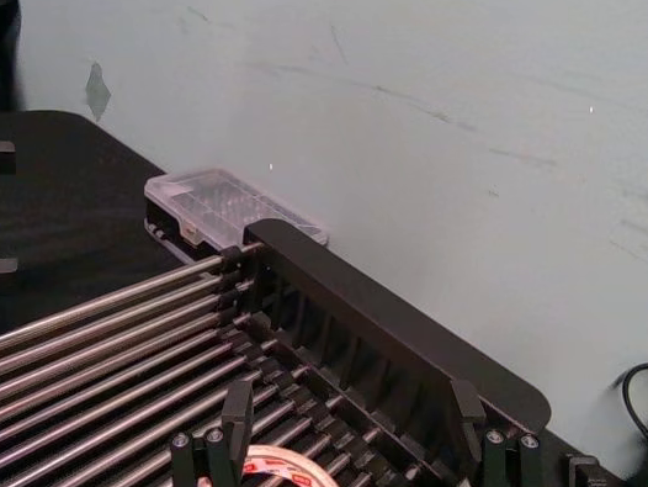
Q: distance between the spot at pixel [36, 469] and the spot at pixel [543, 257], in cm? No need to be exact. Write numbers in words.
thirty-one centimetres

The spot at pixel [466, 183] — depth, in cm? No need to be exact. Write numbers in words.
thirty-three centimetres

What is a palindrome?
It is a word or phrase that reads the same forwards and backwards.

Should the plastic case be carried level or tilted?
Level

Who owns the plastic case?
Can't tell from the photo

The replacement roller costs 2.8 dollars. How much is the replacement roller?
2.8 dollars

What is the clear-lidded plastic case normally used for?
Storing small parts

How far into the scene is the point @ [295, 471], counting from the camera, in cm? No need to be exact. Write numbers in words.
twenty-five centimetres

